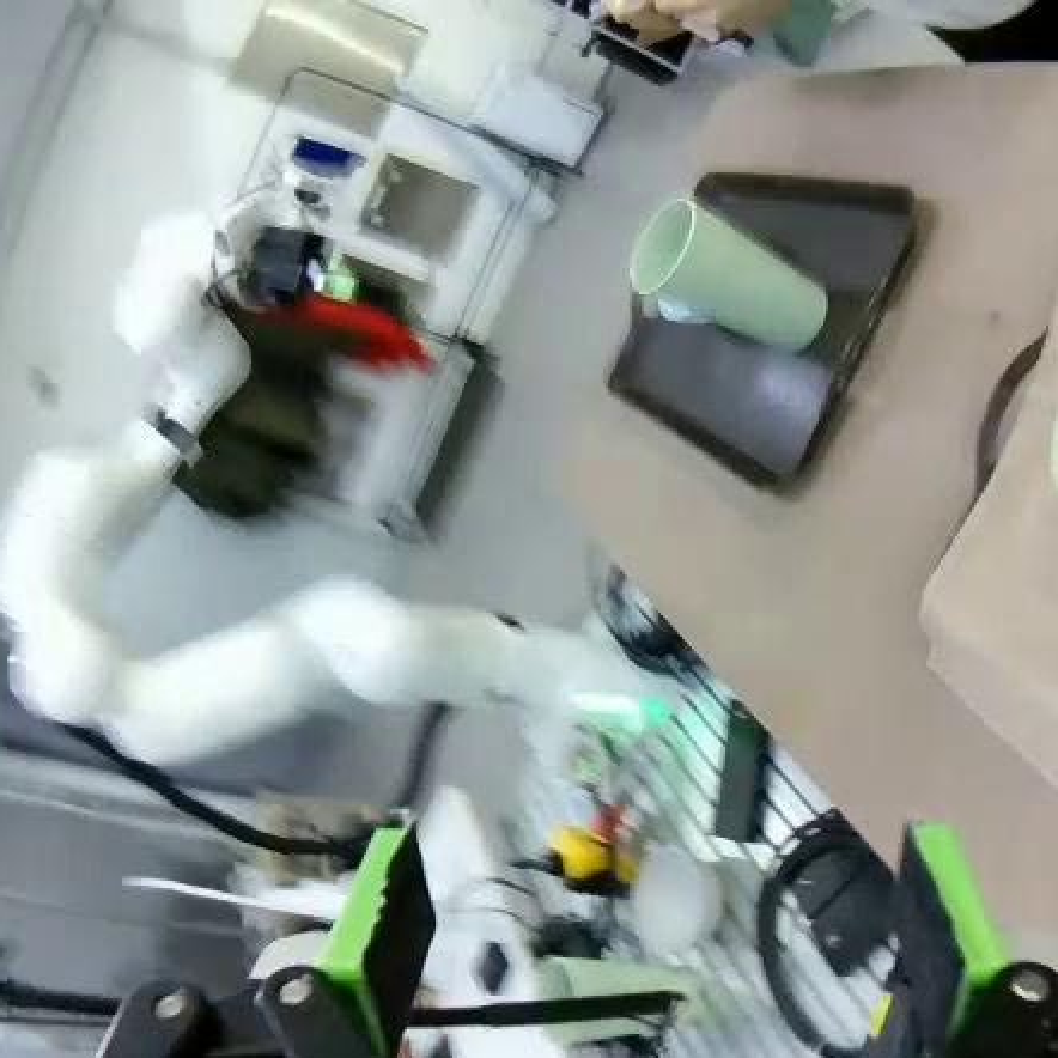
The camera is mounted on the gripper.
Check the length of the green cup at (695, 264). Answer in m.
About 0.169 m

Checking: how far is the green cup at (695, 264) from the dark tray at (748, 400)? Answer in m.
About 0.175 m

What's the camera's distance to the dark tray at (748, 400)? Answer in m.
About 0.778 m

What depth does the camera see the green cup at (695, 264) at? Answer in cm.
About 62.9 cm

